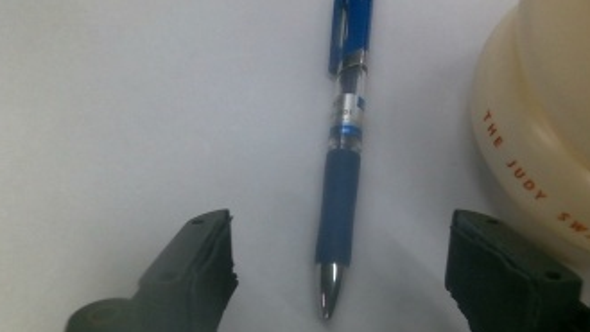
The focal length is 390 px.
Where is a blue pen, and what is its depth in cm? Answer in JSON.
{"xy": [343, 157], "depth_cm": 13.0}
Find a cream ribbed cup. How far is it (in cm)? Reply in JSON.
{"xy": [589, 131], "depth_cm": 9.0}
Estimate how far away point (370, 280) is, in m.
0.126
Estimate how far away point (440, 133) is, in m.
0.143
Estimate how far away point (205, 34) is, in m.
0.159
